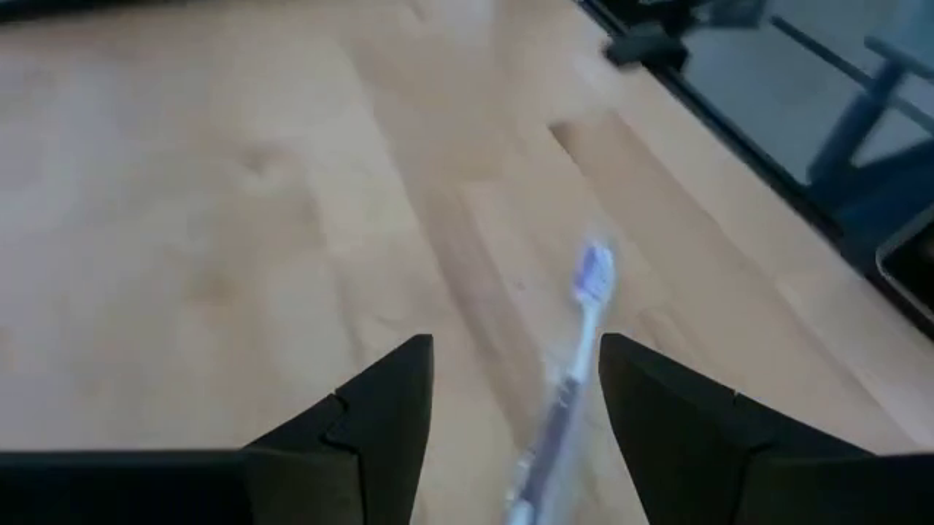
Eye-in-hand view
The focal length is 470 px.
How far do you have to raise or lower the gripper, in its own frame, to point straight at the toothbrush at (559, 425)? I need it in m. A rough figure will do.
0.06 down
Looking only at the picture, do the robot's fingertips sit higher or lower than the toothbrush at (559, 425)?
higher
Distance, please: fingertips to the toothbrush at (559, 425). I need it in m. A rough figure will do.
0.09
